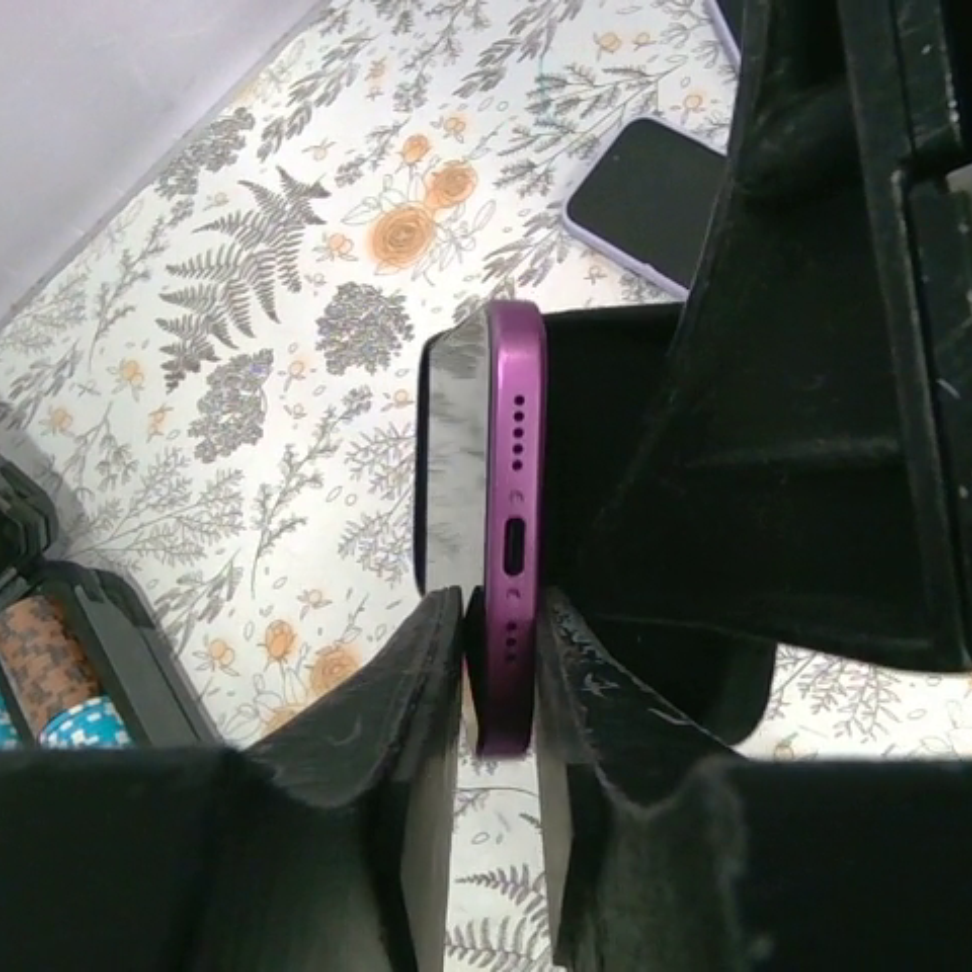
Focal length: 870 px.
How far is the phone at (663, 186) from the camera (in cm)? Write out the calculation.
Real span ~ 7.5 cm
Opposite edges: (617, 262), (692, 139)
Span in pixels = sqrt((692 - 617)**2 + (262 - 139)**2) = 144 px
Distance = focal length * real span / span in pixels = 870 * 7.5 / 144 = 45.3 cm
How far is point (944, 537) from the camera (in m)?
0.09
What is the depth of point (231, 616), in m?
0.47
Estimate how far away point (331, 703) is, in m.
0.09
